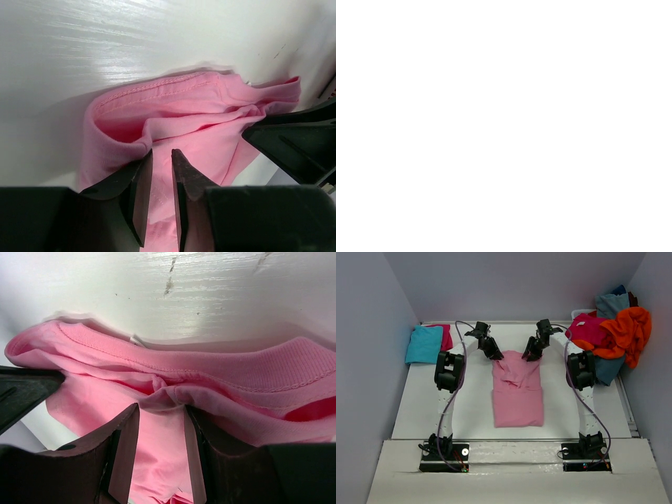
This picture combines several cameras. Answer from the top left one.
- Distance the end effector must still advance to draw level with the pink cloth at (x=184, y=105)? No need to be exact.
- 3 centimeters
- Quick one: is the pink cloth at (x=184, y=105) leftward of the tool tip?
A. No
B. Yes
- A.
